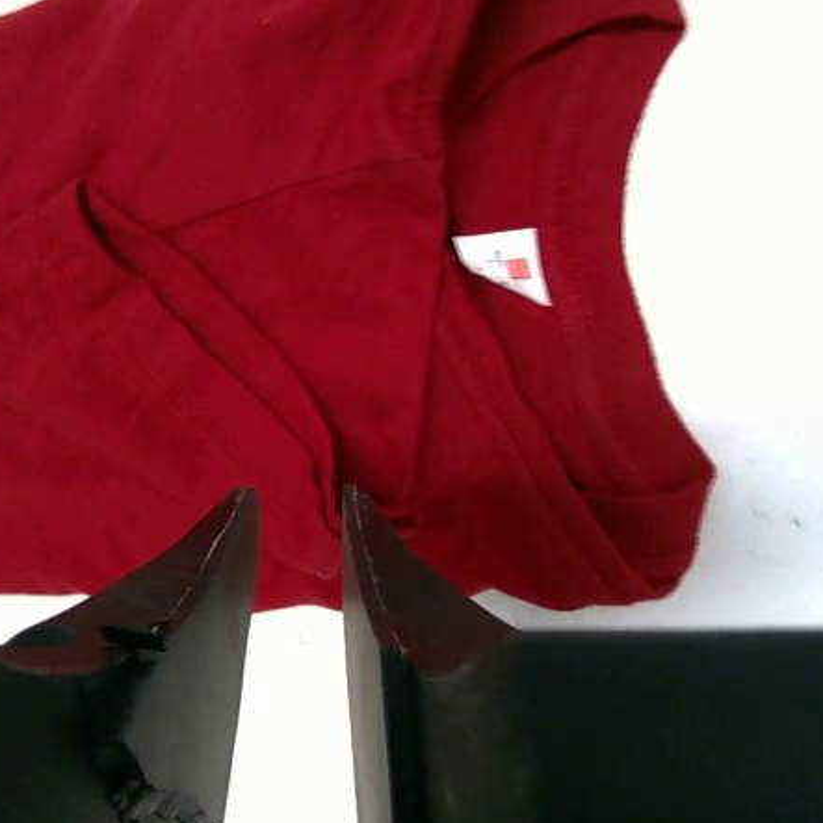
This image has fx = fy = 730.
To come in line with the gripper, the small white label at <500, 264> has to travel across the image to the left.
Horizontal centring requires the ribbed neckline at <599, 194> to move toward the left.
